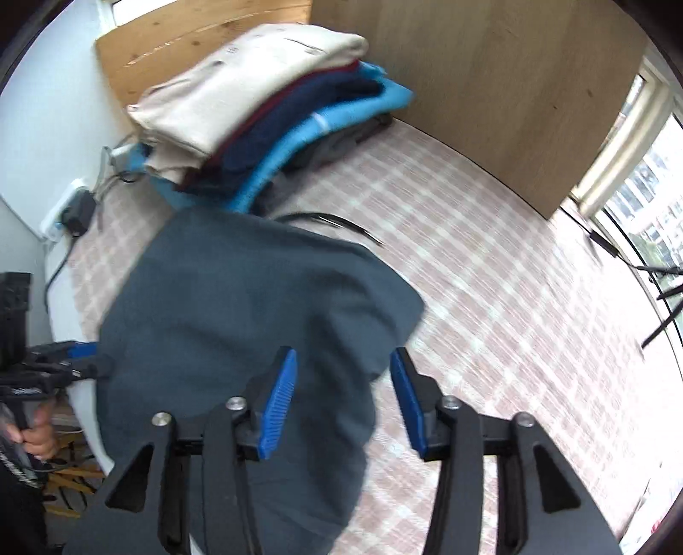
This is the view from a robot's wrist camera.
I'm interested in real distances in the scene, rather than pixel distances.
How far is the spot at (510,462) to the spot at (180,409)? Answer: Roughly 181 millimeters in a straight line.
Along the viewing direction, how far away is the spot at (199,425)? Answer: 65 millimeters, roughly.
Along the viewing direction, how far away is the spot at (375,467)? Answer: Somewhere near 150 millimeters.
